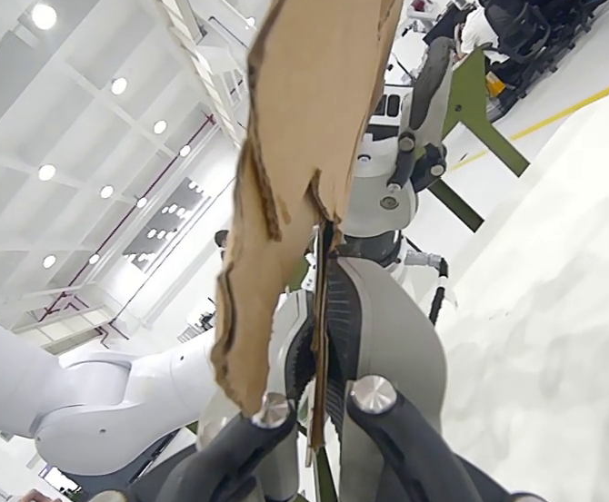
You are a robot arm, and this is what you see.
> From this vantage point, how far off is point (x=517, y=99)? [cm]
The distance between the lens and point (x=517, y=99) is 425.6 cm.
> From this vantage point, how far off is point (x=378, y=443)? [cm]
The distance between the lens and point (x=378, y=443) is 8.0 cm.
> From this vantage point, how far off is point (x=559, y=417)? [cm]
The distance between the lens and point (x=559, y=417) is 26.2 cm.
> From this vantage point, how far off is point (x=68, y=17)? [cm]
The distance between the lens and point (x=68, y=17) is 428.0 cm.
